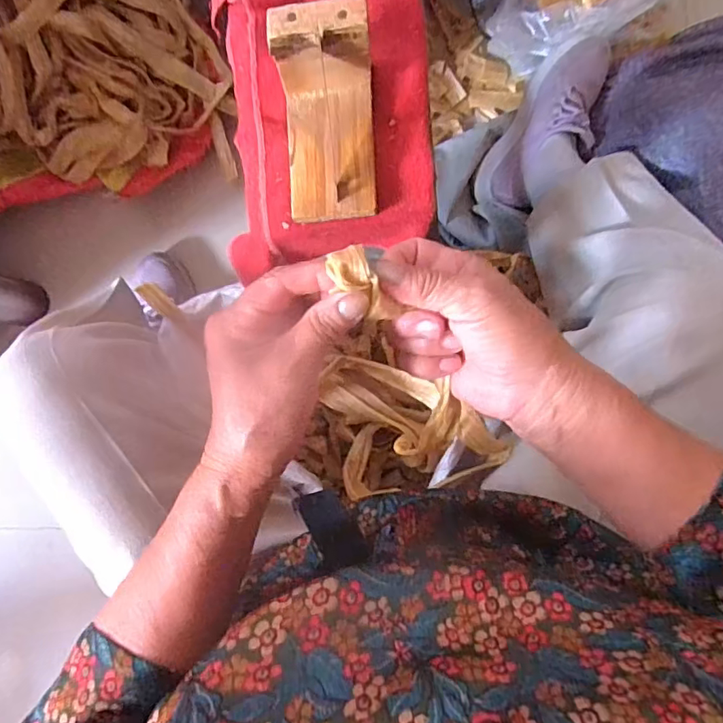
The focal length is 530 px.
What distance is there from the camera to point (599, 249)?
52.3 centimetres

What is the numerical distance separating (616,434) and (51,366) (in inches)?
13.90

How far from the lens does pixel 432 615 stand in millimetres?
243

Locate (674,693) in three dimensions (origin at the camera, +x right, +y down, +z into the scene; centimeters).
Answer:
(11.9, 12.7, 20.5)

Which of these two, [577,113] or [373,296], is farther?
[577,113]

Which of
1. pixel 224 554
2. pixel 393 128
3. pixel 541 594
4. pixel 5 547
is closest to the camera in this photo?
pixel 541 594

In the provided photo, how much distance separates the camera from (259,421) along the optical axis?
0.263m

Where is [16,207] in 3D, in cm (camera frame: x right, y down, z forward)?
(-54.8, -24.3, 81.3)

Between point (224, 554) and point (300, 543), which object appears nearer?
point (224, 554)

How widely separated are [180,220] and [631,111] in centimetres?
65.9

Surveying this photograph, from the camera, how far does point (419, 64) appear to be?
0.386 meters

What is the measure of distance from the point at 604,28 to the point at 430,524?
0.725 meters

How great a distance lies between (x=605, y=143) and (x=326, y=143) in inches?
18.10

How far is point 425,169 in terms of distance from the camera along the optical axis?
38.6 cm

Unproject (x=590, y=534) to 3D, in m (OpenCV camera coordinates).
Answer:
(0.168, 0.128, 0.396)

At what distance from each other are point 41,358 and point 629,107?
71.6cm

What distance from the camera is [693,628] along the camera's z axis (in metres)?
0.249

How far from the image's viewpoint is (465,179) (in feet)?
2.447

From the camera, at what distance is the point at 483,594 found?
25.3 centimetres

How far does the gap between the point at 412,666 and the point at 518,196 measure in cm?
64.6

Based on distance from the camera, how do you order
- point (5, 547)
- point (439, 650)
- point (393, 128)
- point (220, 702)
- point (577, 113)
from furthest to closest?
point (5, 547)
point (577, 113)
point (393, 128)
point (439, 650)
point (220, 702)

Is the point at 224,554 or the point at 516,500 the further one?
the point at 516,500

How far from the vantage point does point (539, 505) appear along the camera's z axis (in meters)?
0.402
